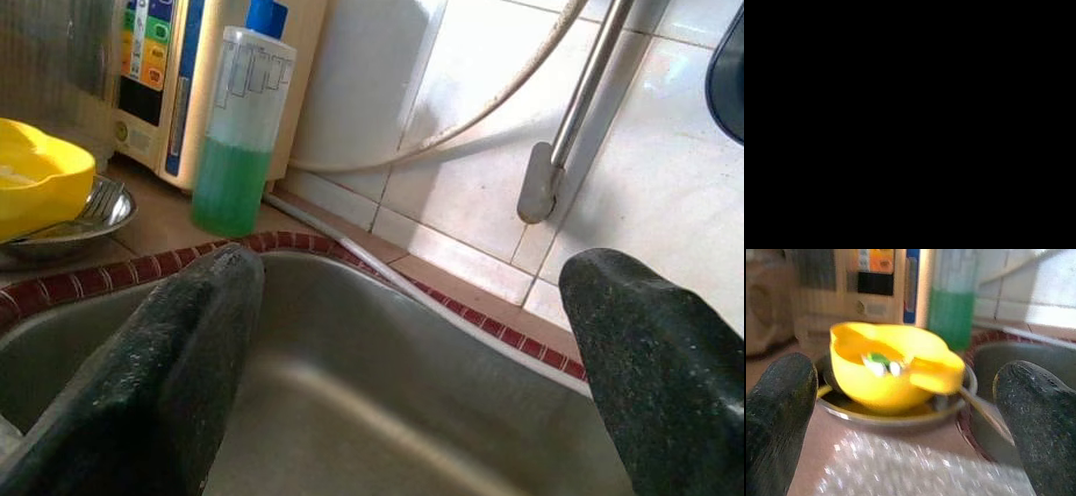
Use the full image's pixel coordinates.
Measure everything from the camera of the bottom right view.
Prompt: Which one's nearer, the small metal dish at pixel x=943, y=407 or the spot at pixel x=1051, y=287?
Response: small metal dish at pixel x=943, y=407

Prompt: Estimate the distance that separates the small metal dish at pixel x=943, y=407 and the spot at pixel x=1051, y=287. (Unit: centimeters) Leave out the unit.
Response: 38.2

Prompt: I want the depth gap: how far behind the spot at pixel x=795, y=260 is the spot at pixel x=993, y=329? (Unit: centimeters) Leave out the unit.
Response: 15.4

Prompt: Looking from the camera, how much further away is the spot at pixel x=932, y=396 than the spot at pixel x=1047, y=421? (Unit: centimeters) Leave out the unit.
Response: 17.5

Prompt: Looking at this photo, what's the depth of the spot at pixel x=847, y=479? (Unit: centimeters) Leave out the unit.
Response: 17.7

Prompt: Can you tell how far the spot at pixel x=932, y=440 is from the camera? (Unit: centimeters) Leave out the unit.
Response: 23.4

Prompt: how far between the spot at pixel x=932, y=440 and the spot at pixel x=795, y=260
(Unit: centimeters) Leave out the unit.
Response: 27.2

